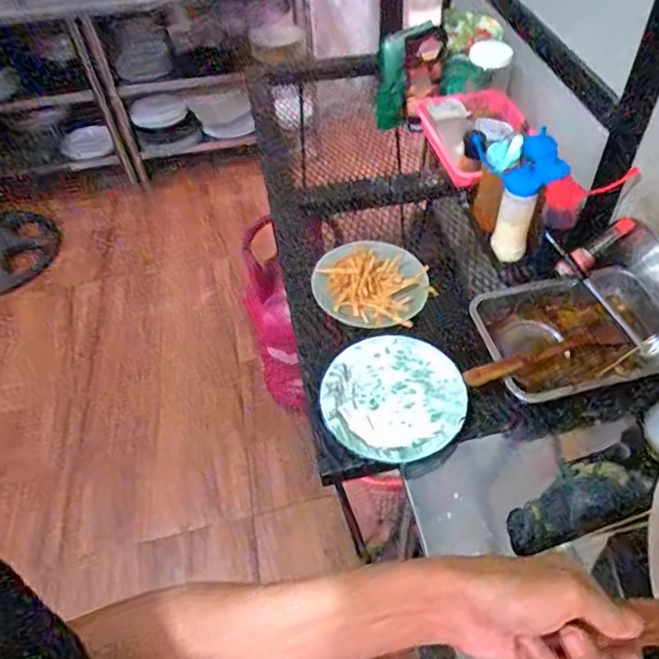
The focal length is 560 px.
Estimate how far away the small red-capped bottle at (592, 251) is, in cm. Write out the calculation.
Opposite edges: (555, 269), (638, 223)
Actual size ≈ 17.5 cm
Size in pixels = sqrt((638 - 555)^2 + (269 - 223)^2) = 95 px
Depth = focal length * actual size / size in pixels = 560 * 17.5 / 95 = 103.2 cm
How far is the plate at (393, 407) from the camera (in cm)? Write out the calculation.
Opposite edges: (319, 399), (468, 399)
Actual size ≈ 22.8 cm
Size in pixels = 468 - 319 = 149 px
Depth = focal length * actual size / size in pixels = 560 * 22.8 / 149 = 85.7 cm
